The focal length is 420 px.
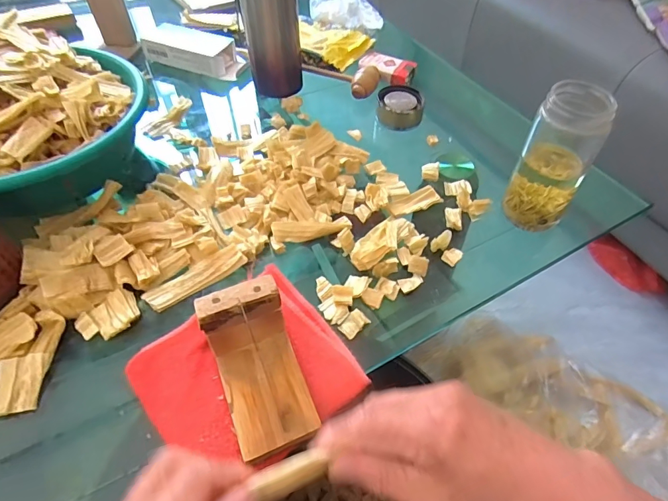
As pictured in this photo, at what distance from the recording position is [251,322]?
1.124 ft

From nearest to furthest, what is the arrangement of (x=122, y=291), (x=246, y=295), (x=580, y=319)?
(x=246, y=295), (x=122, y=291), (x=580, y=319)

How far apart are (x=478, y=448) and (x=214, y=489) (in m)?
0.142

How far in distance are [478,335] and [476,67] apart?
0.668 meters

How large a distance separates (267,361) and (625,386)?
2.487 ft

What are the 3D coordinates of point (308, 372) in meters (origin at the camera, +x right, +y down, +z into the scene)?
(-0.021, 0.106, 0.368)

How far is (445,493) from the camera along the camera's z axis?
0.222m

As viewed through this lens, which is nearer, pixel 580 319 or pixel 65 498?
pixel 65 498

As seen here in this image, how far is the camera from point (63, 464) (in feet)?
1.514

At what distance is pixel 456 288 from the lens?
2.373 ft

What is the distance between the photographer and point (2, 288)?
39.9 cm

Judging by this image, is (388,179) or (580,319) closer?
(388,179)

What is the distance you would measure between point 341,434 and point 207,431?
14.1cm

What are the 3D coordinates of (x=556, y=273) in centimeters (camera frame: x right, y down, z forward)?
(51.7, 5.3, 93.2)

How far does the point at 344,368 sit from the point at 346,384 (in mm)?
13

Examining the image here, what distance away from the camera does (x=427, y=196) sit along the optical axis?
497mm

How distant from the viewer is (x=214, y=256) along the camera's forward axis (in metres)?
0.439

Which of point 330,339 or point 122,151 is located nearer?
point 330,339

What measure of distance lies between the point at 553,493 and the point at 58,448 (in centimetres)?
48.2

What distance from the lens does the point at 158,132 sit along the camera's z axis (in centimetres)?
58.8

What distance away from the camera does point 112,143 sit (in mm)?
472

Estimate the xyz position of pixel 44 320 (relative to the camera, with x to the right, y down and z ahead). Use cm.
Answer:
(-24.9, 6.1, 39.3)

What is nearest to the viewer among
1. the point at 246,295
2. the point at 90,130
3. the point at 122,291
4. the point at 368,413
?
the point at 368,413
